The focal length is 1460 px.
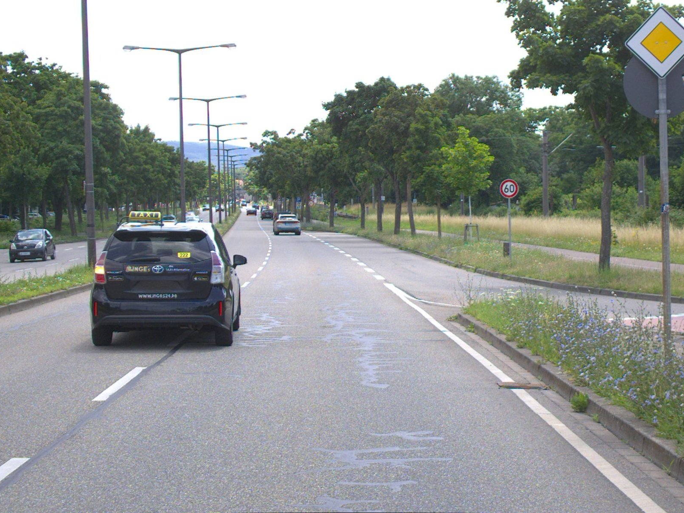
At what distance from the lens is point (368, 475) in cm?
925

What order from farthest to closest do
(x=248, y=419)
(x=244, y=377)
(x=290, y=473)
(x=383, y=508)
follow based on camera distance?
(x=244, y=377), (x=248, y=419), (x=290, y=473), (x=383, y=508)

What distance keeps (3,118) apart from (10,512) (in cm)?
7096

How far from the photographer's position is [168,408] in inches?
487

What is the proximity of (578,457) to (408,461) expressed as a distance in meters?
1.20

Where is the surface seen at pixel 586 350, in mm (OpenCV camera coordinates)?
(2149, 820, 12893)

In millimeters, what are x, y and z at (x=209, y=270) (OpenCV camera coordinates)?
(-1539, 167, 17030)

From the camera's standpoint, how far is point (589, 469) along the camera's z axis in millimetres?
9555

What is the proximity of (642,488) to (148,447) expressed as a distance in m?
3.47

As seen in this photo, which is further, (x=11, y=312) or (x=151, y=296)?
(x=11, y=312)

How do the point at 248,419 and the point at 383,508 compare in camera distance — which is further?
the point at 248,419

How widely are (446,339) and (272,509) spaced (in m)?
12.4

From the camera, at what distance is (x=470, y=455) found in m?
9.94

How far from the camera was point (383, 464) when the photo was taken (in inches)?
379

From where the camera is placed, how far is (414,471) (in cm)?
933

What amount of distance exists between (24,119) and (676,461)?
73.4 m

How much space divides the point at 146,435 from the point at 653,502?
4038 mm

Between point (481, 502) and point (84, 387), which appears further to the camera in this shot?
point (84, 387)

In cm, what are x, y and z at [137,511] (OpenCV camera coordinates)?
(-113, 139, 807)

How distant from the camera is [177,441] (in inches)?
415

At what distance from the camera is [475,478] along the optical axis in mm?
9035

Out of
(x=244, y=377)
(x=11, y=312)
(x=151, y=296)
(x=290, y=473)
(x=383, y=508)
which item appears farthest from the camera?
(x=11, y=312)

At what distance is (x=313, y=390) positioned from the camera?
45.2 feet
